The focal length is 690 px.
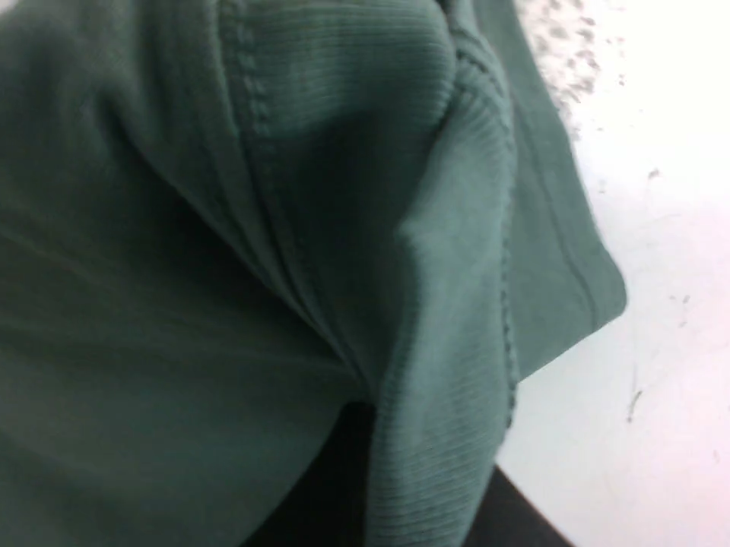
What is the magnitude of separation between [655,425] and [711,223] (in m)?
0.114

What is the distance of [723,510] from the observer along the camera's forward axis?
352mm

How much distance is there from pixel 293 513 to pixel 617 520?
296mm

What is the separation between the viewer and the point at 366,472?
0.292ft

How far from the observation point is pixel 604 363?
0.334m

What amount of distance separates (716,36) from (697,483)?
0.244 metres

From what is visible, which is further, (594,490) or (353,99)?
(594,490)

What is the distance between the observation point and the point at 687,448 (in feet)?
1.140

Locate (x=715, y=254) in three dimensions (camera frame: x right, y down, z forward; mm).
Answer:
(189, -10, 367)

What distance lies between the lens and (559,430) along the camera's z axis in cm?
32.2

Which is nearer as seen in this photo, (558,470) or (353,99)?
(353,99)

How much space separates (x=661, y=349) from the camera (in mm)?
348

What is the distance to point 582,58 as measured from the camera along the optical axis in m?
0.350

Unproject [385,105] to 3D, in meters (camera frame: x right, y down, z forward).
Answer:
(0.003, -0.028, 0.114)

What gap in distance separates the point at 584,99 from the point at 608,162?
0.035 meters

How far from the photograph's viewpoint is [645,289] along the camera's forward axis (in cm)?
34.8

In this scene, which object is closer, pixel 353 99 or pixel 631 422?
pixel 353 99

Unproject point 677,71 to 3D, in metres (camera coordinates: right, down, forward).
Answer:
(0.169, -0.110, 0.370)

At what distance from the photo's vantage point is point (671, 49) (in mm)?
371

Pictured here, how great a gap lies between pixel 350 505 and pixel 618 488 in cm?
29.0

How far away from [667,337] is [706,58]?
15.8cm
